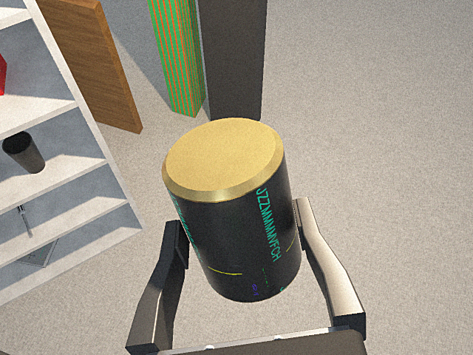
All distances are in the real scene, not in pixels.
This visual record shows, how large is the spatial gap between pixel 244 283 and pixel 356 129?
158.5 cm

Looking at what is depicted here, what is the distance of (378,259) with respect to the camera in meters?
1.471

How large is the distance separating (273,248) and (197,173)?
0.068 m

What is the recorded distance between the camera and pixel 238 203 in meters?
0.225

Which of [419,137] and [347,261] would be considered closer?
[347,261]

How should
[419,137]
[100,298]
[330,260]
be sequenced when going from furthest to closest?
[419,137] > [100,298] > [330,260]

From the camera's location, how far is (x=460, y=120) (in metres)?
1.768

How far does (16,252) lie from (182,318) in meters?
0.549

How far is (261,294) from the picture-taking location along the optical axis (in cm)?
28.4

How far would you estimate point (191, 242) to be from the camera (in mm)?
271

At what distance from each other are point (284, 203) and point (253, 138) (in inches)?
1.66

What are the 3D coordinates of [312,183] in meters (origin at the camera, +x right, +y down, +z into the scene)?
(0.293, 0.024, 1.627)

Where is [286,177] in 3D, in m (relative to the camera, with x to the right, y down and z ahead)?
(0.030, 0.000, 0.249)

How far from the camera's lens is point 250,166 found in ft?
0.759

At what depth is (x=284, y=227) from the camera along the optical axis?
259 mm

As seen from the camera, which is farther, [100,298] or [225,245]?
[100,298]

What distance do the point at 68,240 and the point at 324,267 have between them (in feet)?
4.750

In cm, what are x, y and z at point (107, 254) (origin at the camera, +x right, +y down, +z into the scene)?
(-45.9, 27.5, 149.5)

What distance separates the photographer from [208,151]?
0.249m

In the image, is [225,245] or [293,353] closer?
[293,353]

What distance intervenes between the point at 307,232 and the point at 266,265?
39 mm

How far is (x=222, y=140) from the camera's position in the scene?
9.99 inches

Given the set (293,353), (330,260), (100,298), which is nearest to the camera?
(293,353)
